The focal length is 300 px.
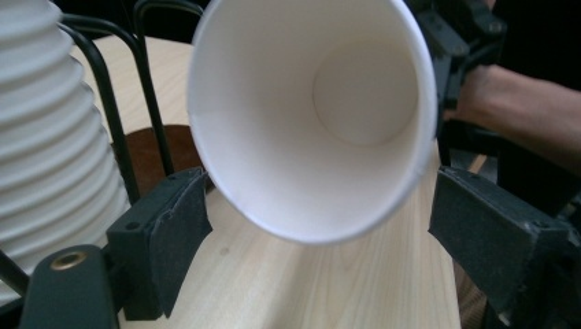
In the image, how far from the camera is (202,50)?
10.3 cm

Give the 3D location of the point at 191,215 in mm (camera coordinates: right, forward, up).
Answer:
(-28, 84, -14)

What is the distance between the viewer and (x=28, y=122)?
0.11 m

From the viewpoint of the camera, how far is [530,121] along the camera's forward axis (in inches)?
9.61

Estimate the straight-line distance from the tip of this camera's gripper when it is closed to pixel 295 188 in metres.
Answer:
0.01

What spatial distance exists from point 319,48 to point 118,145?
0.12 meters

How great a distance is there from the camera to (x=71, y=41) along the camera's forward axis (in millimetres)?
132

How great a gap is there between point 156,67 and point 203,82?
408 millimetres

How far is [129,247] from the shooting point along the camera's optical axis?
6.2cm

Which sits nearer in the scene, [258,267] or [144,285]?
[144,285]

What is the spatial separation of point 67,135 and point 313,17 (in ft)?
0.38

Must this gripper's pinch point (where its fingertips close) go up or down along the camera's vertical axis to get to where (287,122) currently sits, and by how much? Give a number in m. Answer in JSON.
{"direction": "up", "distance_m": 0.028}

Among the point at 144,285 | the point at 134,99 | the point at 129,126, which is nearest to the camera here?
the point at 144,285

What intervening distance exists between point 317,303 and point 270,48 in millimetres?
145

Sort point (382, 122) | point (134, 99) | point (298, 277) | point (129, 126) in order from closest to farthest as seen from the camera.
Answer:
point (382, 122) → point (298, 277) → point (129, 126) → point (134, 99)

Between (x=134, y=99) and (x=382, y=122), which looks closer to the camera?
(x=382, y=122)

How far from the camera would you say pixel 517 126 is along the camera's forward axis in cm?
24.9

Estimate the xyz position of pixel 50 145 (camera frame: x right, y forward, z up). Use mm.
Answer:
(-98, 119, 8)

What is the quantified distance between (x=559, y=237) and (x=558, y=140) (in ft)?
0.86

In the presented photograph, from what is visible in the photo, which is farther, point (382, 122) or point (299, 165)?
point (382, 122)

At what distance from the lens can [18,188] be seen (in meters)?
0.12

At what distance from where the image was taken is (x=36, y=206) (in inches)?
4.86

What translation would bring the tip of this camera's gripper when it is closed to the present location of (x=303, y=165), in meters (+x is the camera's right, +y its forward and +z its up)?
(-0.004, 0.026, 0.007)

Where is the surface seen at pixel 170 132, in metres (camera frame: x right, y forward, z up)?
(-0.119, 0.293, 0.032)

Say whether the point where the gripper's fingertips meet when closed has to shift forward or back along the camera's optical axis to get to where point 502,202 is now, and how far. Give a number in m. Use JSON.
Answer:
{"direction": "back", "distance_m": 0.051}

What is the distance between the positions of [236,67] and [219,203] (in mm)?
143

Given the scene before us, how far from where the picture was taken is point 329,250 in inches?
8.31
